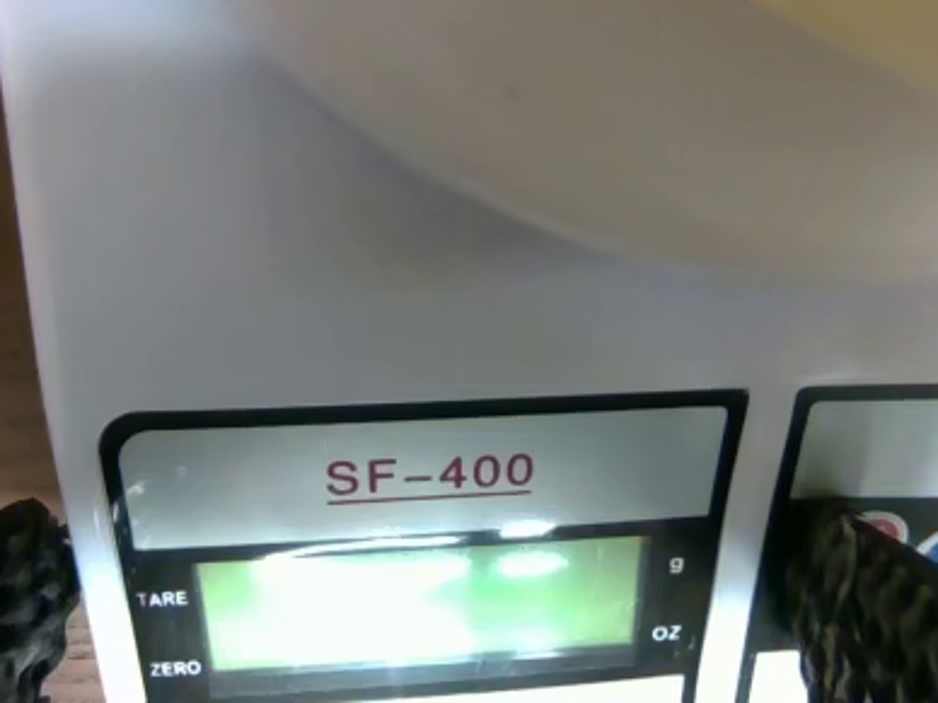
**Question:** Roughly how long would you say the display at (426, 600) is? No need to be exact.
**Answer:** 5 cm

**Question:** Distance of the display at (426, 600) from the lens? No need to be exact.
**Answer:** 9 cm

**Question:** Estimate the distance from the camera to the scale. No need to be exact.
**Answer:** 8 cm

